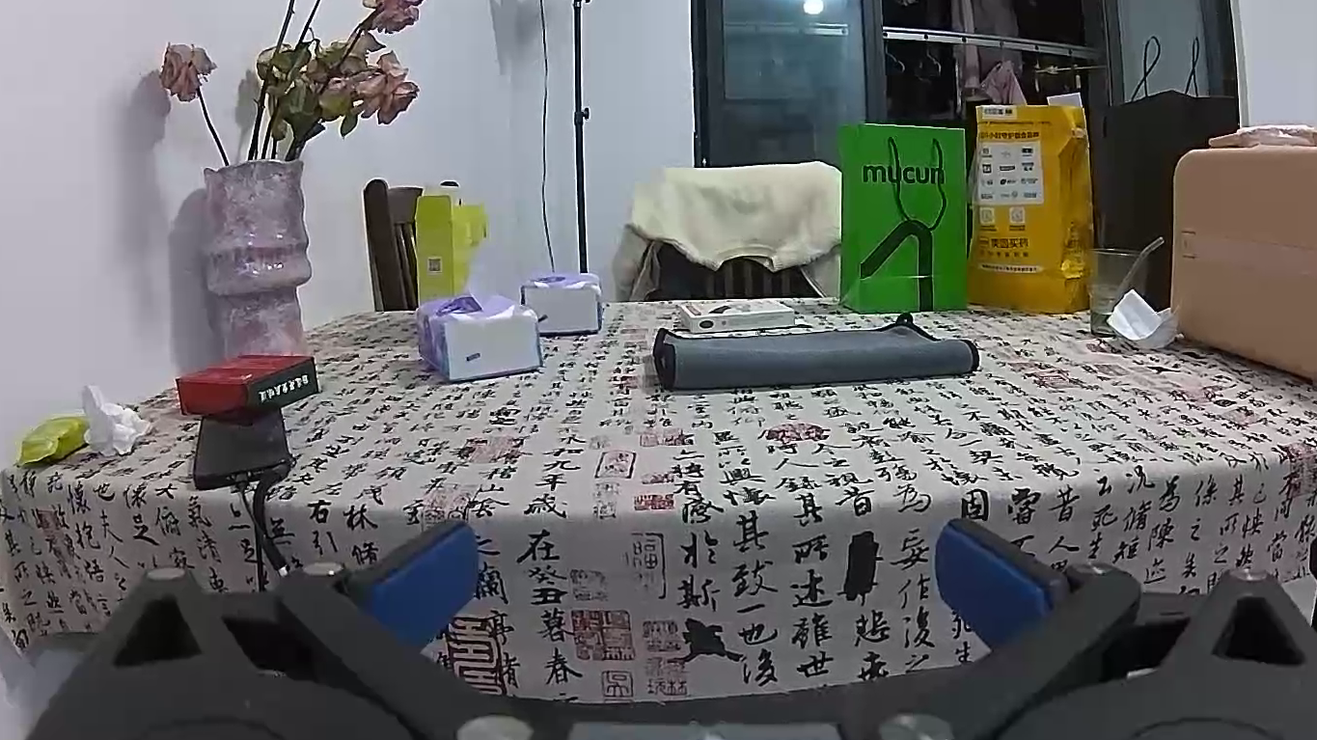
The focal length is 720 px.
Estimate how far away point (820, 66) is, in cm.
244.4
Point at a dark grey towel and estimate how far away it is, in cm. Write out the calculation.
Pixel: (814, 356)
Edge pixels: (654, 363), (974, 343)
Apparent size = √((974 − 654)² + (363 − 343)²) = 321 px
Physical size ≈ 29.8 cm
Depth = focal length × physical size / apparent size = 720 × 29.8 / 321 = 66.8 cm
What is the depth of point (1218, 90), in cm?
240.0
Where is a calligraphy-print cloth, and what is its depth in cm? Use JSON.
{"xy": [809, 477], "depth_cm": 42.0}
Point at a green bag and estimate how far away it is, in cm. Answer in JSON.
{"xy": [903, 216], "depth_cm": 98.7}
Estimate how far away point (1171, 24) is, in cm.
237.7
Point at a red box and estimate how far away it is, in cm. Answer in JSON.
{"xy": [250, 383], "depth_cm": 53.1}
